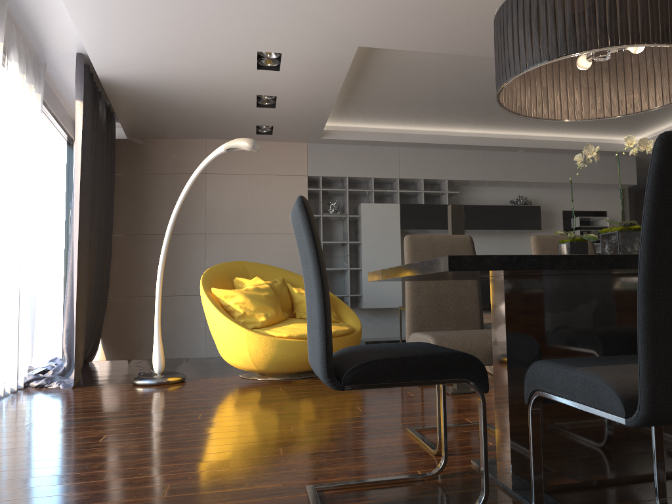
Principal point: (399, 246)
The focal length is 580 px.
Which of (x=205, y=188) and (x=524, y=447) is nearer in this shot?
(x=524, y=447)

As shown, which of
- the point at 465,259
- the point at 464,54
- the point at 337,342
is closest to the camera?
the point at 465,259

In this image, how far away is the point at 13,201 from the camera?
407 centimetres

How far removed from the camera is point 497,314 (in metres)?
2.01

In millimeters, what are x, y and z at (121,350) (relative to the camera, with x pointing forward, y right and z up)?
(6398, -3080, -1158)

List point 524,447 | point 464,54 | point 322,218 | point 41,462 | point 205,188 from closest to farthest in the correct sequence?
point 524,447 < point 41,462 < point 464,54 < point 205,188 < point 322,218

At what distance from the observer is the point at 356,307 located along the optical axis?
23.9ft

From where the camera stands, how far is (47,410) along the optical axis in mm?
3552

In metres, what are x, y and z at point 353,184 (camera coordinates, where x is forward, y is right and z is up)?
(7.41, -0.59, 0.79)

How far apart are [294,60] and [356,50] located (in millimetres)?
573

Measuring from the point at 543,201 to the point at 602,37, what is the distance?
6433mm

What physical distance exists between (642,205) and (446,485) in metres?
10.1

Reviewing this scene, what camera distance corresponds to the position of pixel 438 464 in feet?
7.37

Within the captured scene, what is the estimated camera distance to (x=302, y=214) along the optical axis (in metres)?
1.68

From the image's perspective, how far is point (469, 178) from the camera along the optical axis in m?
7.43

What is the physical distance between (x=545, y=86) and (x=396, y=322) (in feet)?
18.2

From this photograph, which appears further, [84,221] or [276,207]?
[276,207]

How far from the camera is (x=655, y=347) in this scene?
1102mm

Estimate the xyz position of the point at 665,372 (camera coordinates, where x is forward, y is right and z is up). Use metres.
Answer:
(1.10, 0.51, -0.24)

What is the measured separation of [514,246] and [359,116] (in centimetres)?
285

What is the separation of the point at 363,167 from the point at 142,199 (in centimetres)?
258

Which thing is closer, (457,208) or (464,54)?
(457,208)

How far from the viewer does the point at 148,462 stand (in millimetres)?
2365
